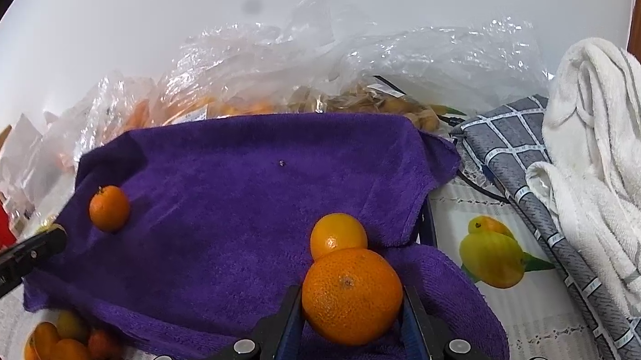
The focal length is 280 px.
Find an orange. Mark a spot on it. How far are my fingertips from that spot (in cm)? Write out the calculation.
Where the fingertips would meet: pixel (353, 299), depth ≈ 12.9 cm
Orange: pixel (352, 296), depth ≈ 9.8 cm
Ahead = object depth − fingertip depth = 9.8 − 12.9 = -3.1 cm
Right of the fingertips ≈ -0.1 cm
Down from the fingertips ≈ -1.0 cm
Total distance = √(ahead² + right² + down²) = √((-3.1)² + (-0.1)² + (-1.0)²) = 3.3 cm
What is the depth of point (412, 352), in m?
0.09
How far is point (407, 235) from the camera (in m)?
0.16
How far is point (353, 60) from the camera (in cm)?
21.7
